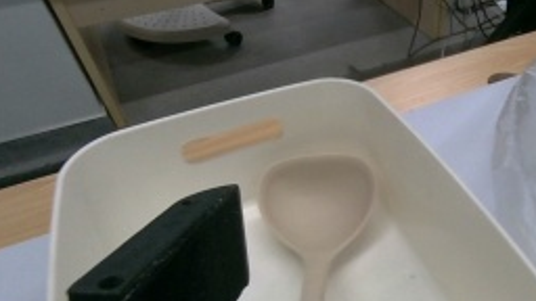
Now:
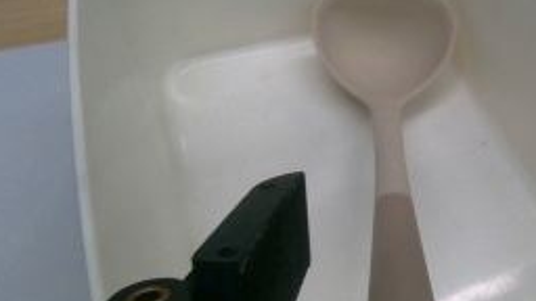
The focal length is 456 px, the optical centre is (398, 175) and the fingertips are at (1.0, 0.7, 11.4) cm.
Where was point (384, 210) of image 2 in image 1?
out of view
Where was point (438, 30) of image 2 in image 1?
[362, 186]
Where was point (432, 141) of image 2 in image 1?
[365, 281]
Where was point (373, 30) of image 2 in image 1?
[310, 191]
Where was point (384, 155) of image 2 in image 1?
out of view
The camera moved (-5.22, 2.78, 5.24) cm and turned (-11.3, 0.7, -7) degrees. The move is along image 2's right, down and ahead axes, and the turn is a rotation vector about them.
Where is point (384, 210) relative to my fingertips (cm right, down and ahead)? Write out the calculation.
In image 1: out of view, so can't triangulate
Estimated depth ≈ 15.9 cm
Right of the camera = (x − centre x) × depth / focal length = (384 − 398) × 15.9 / 456 = -0.5 cm
Down from the camera = (y − centre y) × depth / focal length = (210 − 175) × 15.9 / 456 = 1.2 cm
Offset = (right, down, depth) − fingertips = (-0.5, 1.2, 15.9) − (1.0, 0.7, 11.4) = (-1.5, 0.5, 4.5) cm
Between the fingers? no
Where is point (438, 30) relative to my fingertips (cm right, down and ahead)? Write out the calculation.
In image 1: (362, 186)
Lens distortion: small
With the camera's turn undone = (362, 186) rotated by (11.3, -0.7, 7) degrees = (360, 91)
Disparity in x = 360 − 438 = -78 px
Pixels from centre = 360 − 398 = -38 px
Depth = (focal length × move right − pixels from centre × move ahead) / disparity = (456 × (-5.22) − (-38) × 5.24) / (-78) = (-2380.32 − (-199.12)) / (-78) = -2181.2 / (-78) = 28.0 cm
Right of the camera = (x − centre x) × depth / focal length = (438 − 398) × 28.0 / 456 = 2.5 cm
Down from the camera = (y − centre y) × depth / focal length = (30 − 175) × 28.0 / 456 = -8.9 cm
Offset = (right, down, depth) − fingertips = (2.5, -8.9, 28.0) − (1.0, 0.7, 11.4) = (1.5, -9.6, 16.6) cm
Between the fingers? no
